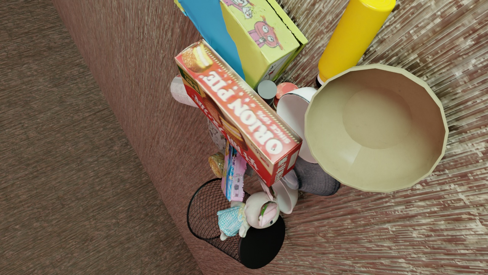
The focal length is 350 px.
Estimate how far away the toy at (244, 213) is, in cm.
73.8
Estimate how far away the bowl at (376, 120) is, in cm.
41.0
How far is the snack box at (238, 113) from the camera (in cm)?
56.3
